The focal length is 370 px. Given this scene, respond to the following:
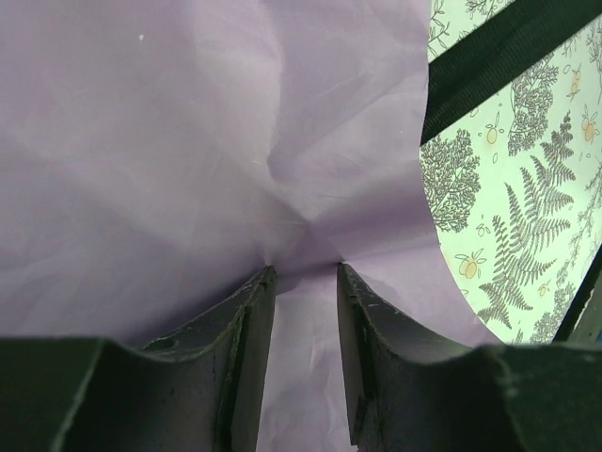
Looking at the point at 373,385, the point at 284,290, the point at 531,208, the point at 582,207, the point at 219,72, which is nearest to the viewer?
the point at 373,385

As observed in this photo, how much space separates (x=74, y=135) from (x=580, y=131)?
31.6 cm

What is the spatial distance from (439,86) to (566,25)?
12.5cm

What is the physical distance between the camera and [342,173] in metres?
0.152

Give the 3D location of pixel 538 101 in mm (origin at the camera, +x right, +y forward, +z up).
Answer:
(148, 232, 80)

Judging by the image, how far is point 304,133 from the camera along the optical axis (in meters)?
0.144

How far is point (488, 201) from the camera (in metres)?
0.224

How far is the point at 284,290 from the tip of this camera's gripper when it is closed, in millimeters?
12

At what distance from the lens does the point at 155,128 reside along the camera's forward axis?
0.118 metres

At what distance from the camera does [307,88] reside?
14.5cm

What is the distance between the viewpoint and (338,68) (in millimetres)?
152

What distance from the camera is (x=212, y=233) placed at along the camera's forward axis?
13.2 cm

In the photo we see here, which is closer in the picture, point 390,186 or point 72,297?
point 72,297

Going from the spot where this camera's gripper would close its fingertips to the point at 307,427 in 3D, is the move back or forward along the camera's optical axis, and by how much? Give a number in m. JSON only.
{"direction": "forward", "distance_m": 0.021}

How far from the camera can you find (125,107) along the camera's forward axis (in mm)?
113

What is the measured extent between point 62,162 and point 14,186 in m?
0.014

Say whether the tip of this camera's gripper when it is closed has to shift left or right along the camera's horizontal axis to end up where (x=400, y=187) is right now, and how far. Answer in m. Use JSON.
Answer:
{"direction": "right", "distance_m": 0.045}

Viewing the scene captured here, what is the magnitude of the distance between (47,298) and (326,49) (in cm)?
13.3

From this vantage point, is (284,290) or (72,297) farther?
(284,290)

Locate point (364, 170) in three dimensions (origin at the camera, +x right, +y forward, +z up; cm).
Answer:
(2.5, 15.7, 2.4)

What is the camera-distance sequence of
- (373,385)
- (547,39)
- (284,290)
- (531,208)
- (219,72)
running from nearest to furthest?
(373,385) → (219,72) → (284,290) → (547,39) → (531,208)

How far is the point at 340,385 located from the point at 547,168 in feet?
0.676

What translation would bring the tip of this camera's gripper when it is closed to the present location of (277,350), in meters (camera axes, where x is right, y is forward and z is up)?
(-0.010, 0.007, -0.033)

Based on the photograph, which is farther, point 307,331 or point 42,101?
point 307,331

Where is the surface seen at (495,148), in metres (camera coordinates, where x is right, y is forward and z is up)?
(0.112, 0.217, 0.047)

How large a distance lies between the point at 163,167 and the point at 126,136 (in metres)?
0.014

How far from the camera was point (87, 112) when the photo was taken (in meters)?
0.108
